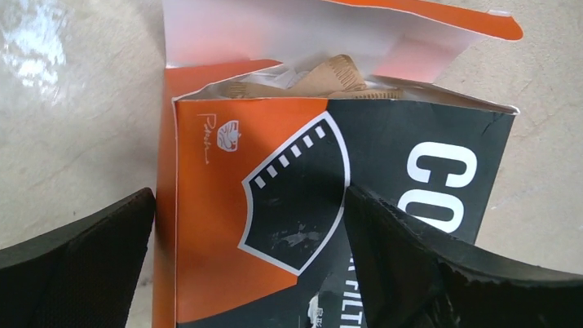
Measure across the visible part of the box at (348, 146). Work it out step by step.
True size ≈ 13.6 cm
Endpoints: (159, 142), (502, 150)
Size in the image = √((502 − 159)² + (150 − 142)²) = 343 px
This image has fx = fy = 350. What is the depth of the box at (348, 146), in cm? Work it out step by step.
Depth = focal length × true size ÷ size in the image = 350 × 13.6 ÷ 343 = 13.9 cm
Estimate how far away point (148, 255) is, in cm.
17.8
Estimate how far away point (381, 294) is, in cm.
10.5
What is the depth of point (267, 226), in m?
0.138
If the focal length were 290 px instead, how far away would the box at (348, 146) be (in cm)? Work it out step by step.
Depth = focal length × true size ÷ size in the image = 290 × 13.6 ÷ 343 = 11.5 cm
